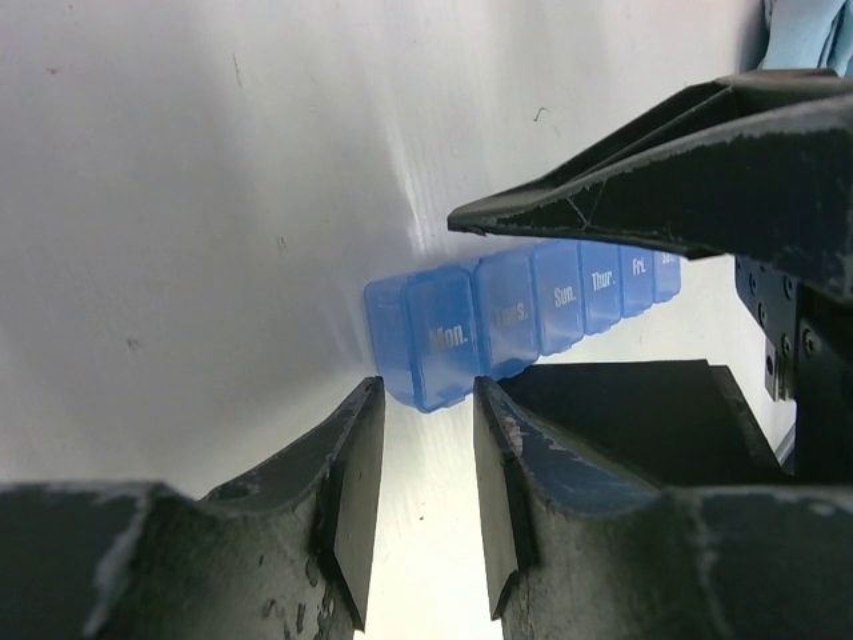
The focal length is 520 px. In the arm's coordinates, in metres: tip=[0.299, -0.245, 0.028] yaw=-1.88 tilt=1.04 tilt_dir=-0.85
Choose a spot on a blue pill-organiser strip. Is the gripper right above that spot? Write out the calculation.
Blue pill-organiser strip: pixel (455, 323)
Going straight down, the gripper lands at: (426, 386)
Gap right in the image ≈ 0.007 m
Gap up in the image ≈ 0.018 m
Image right, in the arm's axes = (cos(yaw), sin(yaw)) = (cos(-1.88), sin(-1.88)) = (-0.304, -0.953)
Image up, in the arm's axes = (-sin(yaw), cos(yaw)) = (0.953, -0.304)
Move = gap right × image right + gap up × image up = 0.007 × (-0.304, -0.953) + 0.018 × (0.953, -0.304) = (0.015, -0.012) m
Target = tip + move = (0.299, -0.245) + (0.015, -0.012) = (0.314, -0.257) m
Distance to move = √(0.015² + (-0.012)²) = 0.019 m
Lined up (within 0.02 m)? 0.019 < 0.02, so yes
